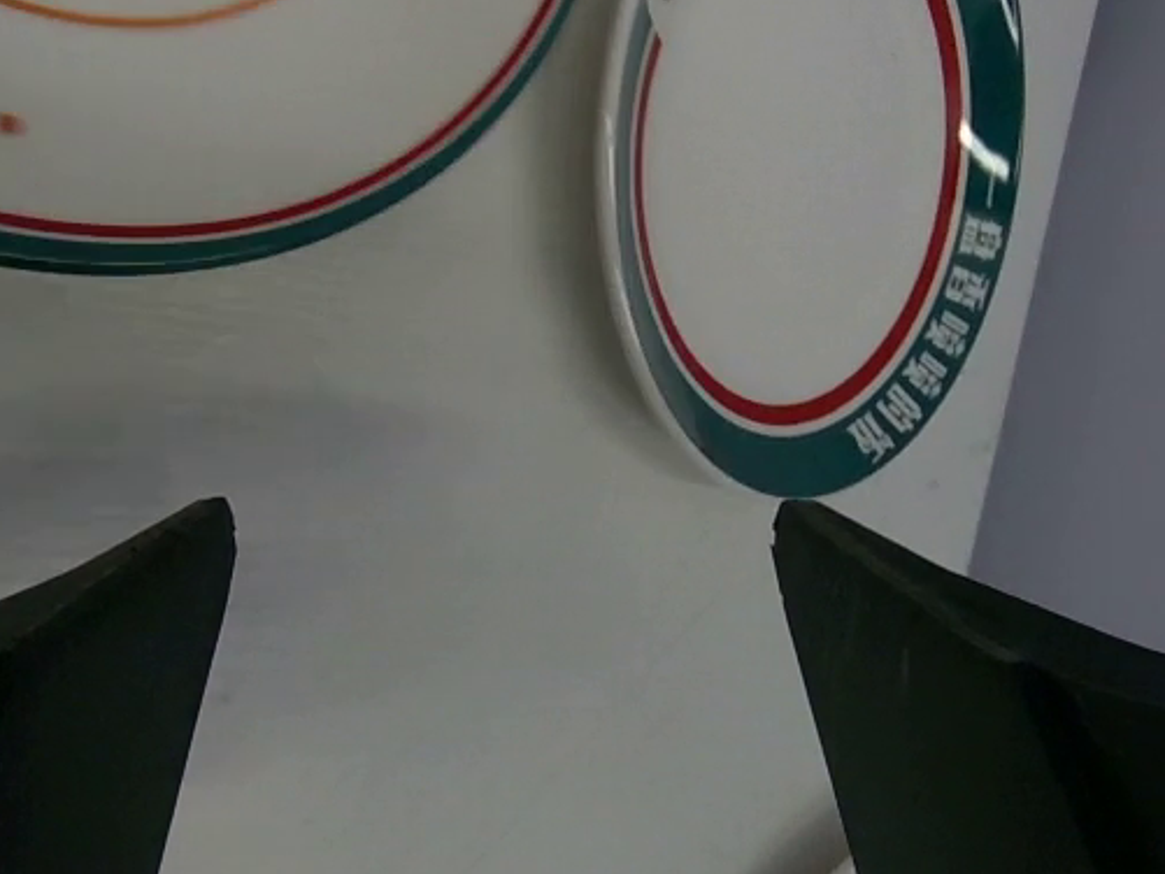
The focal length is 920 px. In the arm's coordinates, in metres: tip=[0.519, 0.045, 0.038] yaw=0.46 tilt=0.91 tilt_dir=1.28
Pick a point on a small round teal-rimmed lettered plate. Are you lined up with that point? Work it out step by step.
Small round teal-rimmed lettered plate: at (812, 133)
Going straight down, the gripper lands at: (335, 451)
Offset right in the image: about 0.169 m
Offset up in the image: about 0.066 m
Image right, in the arm's axes = (cos(yaw), sin(yaw)) = (cos(0.46), sin(0.46)) = (0.896, 0.444)
Image up, in the arm's axes = (-sin(yaw), cos(yaw)) = (-0.444, 0.896)
Move = offset right * image right + offset up * image up = 0.169 * (0.896, 0.444) + 0.066 * (-0.444, 0.896) = (0.122, 0.134) m
Target = tip + move = (0.519, 0.045) + (0.122, 0.134) = (0.641, 0.179) m
Length of the move = sqrt(0.122^2 + 0.134^2) = 0.181 m
Lined up (within 0.02 m)? 0.181 >= 0.02, so no
